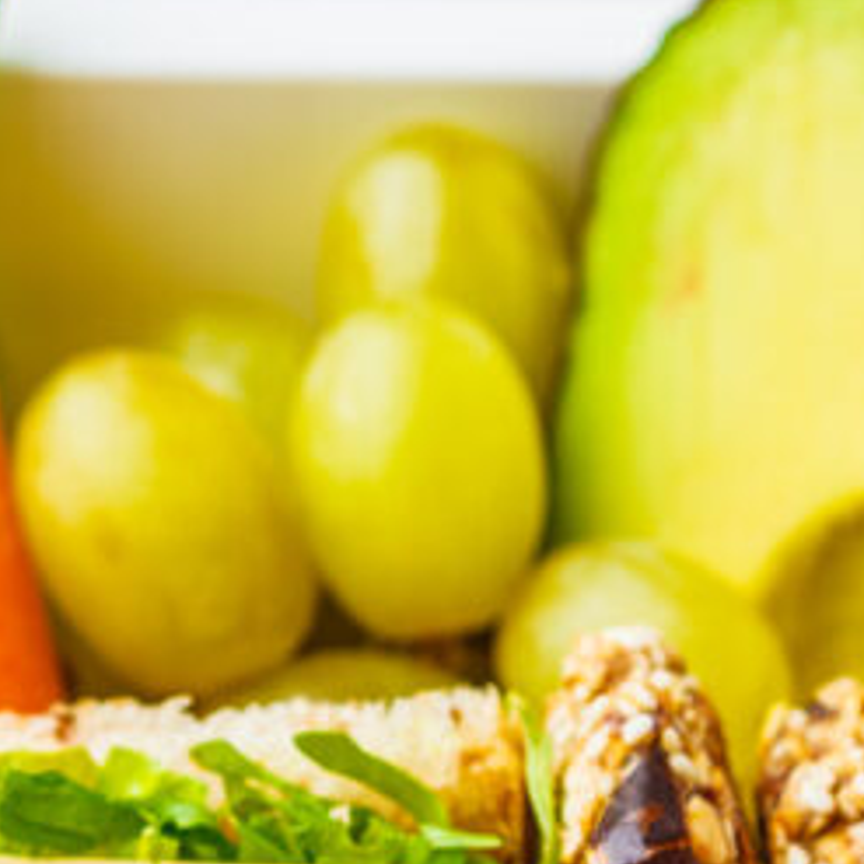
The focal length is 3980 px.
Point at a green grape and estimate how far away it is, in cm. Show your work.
Position in the image: (162, 526)
Endpoints: (68, 362), (246, 676)
Apparent span = sqrt((246 - 68)^2 + (676 - 362)^2) = 361 px
True span ≈ 3.0 cm
Distance from the camera = focal length * true span / apparent span = 3980 * 3.0 / 361 = 33.1 cm
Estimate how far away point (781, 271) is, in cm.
33.4
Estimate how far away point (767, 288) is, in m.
0.334
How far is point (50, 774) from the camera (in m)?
0.291
